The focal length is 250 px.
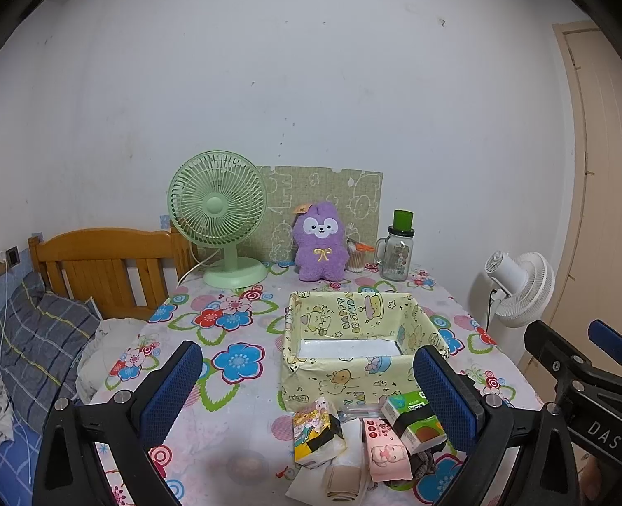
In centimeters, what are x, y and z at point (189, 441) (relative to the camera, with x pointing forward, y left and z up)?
(20.9, 14.2, -21.6)

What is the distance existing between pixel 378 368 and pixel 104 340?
63.3cm

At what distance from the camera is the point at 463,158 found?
2.257 ft

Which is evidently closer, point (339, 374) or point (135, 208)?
point (339, 374)

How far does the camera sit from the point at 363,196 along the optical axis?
28.31 inches

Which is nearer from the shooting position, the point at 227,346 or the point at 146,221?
the point at 227,346

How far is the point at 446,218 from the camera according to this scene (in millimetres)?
752

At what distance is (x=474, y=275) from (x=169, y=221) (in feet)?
3.57

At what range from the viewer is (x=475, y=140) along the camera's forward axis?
667 mm

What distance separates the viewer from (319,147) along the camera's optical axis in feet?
2.19

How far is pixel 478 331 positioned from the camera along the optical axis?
427 mm

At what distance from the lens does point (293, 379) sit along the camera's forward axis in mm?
238

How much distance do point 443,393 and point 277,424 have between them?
0.829 ft

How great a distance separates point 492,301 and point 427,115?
2.100 feet

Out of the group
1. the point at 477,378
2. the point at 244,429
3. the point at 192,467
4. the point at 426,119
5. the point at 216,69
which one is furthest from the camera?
the point at 426,119

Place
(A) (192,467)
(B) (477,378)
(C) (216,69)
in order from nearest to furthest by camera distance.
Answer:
(A) (192,467) → (B) (477,378) → (C) (216,69)

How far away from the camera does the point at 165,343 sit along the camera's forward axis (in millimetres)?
370

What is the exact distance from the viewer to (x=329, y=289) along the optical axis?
60.1 cm

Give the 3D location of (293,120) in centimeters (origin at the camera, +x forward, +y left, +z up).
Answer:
(63.6, 4.7, 36.9)

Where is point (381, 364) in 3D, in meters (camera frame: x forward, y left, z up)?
(0.239, -0.075, -0.115)

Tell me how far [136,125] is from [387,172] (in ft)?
2.60

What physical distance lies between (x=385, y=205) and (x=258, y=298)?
1.503 feet
